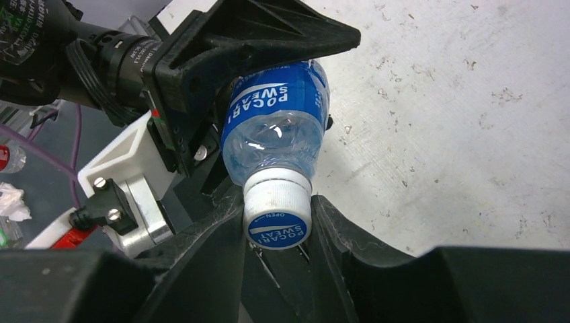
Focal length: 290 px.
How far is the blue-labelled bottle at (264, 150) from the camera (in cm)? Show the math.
Physical size: about 4.8 cm
Edges: (222, 144), (317, 158)
Apparent size = sqrt((317 - 222)^2 + (158 - 144)^2) = 96 px
Distance from the camera = focal length * physical size / apparent size = 290 * 4.8 / 96 = 14.5 cm
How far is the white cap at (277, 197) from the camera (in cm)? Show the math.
Physical size: about 3.5 cm
Edges: (277, 167), (277, 249)
Apparent size = 249 - 167 = 82 px
Distance from the camera = focal length * physical size / apparent size = 290 * 3.5 / 82 = 12.4 cm
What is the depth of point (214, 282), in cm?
7.7
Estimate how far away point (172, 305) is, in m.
0.054
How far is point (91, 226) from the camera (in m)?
0.141
